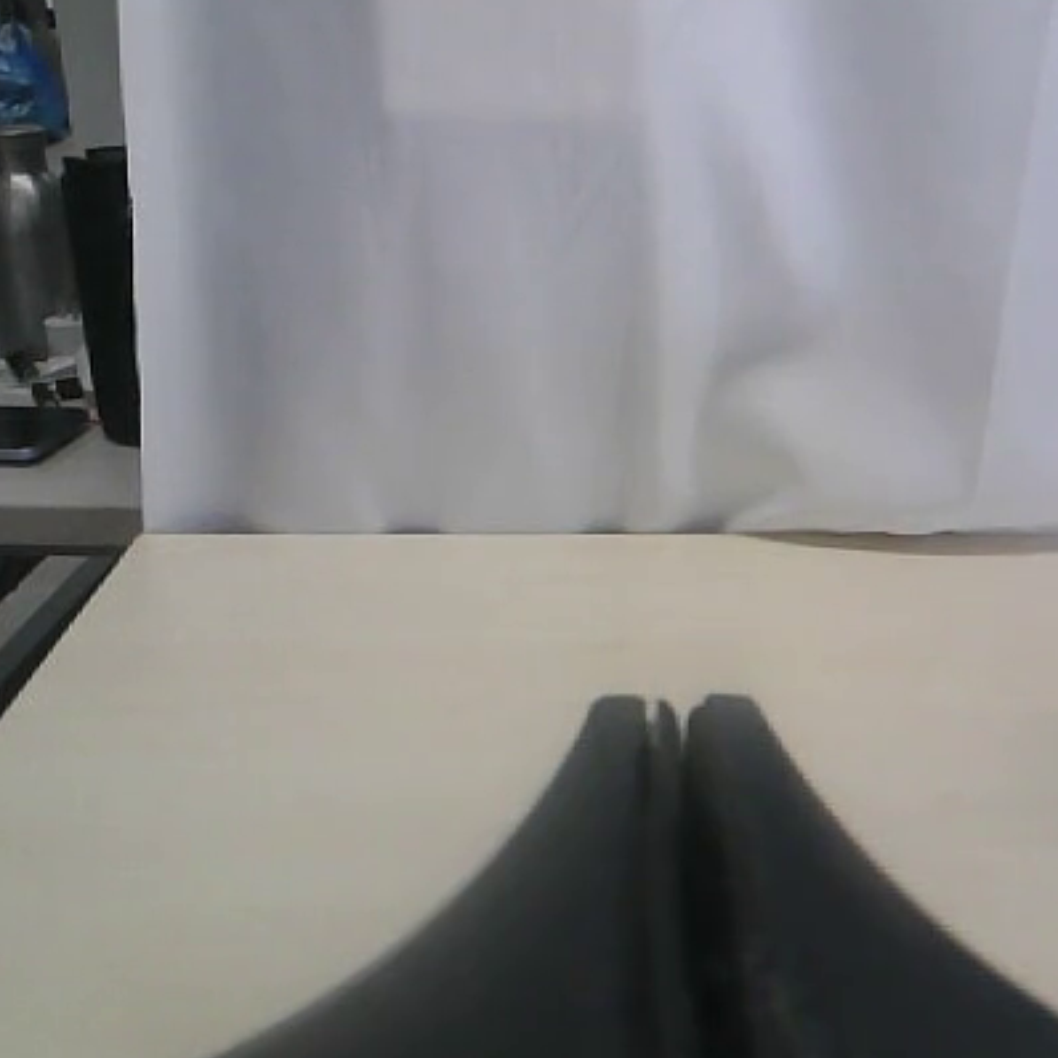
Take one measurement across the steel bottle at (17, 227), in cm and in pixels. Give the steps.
Physical span ≈ 18.4 cm
Opposite edges: (4, 129), (37, 363)
Span in pixels = √((37 − 4)² + (363 − 129)²) = 236 px
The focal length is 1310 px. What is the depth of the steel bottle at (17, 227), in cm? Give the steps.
Distance = focal length × physical span / span in pixels = 1310 × 18.4 / 236 = 102.1 cm
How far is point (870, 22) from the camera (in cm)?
63.9
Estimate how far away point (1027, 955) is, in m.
0.45
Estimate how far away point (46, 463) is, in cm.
89.6
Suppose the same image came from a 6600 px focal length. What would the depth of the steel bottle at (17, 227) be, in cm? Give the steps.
Distance = focal length × physical span / span in pixels = 6600 × 18.4 / 236 = 514.6 cm
